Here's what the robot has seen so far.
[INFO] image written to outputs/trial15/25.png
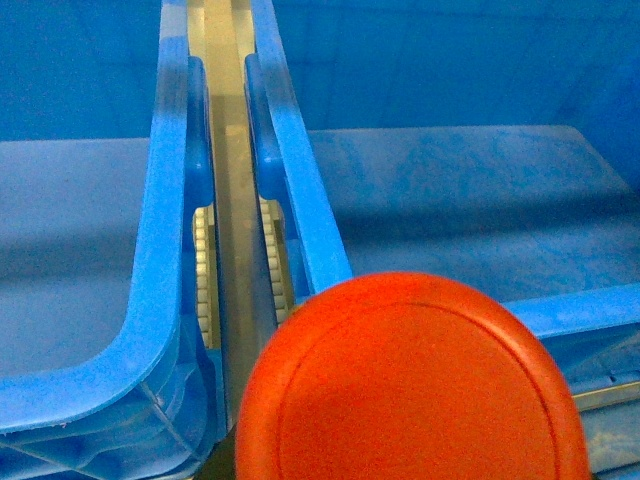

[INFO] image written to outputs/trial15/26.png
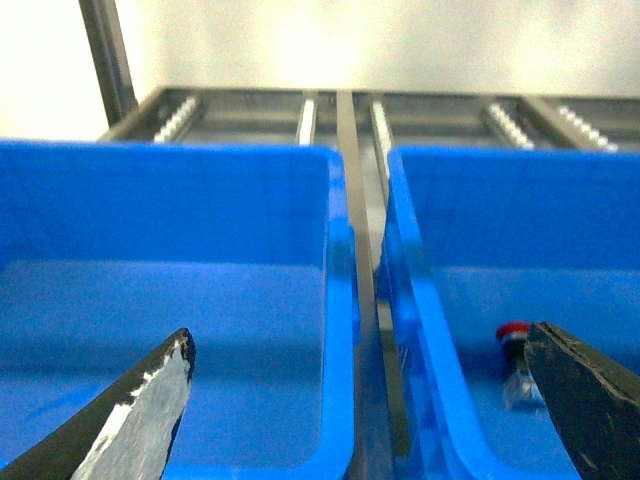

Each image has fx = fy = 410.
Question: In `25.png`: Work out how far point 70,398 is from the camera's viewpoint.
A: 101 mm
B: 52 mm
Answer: A

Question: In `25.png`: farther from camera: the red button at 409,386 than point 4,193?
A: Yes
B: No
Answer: B

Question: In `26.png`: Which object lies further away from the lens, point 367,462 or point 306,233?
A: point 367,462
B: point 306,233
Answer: B

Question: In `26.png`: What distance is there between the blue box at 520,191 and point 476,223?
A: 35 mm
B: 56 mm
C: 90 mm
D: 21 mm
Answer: B

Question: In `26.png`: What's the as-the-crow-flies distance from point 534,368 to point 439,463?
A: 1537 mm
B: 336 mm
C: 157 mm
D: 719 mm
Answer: C

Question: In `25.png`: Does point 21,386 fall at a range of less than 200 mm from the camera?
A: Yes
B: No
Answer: A

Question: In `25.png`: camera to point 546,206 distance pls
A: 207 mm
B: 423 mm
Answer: B

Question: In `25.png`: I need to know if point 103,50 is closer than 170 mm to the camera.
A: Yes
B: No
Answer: B

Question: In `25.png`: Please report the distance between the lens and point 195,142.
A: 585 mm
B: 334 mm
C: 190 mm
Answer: C

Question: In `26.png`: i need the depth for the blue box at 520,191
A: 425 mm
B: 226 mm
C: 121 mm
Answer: A

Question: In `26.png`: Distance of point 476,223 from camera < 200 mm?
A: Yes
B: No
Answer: B

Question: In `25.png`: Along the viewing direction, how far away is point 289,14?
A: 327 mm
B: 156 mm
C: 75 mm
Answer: A

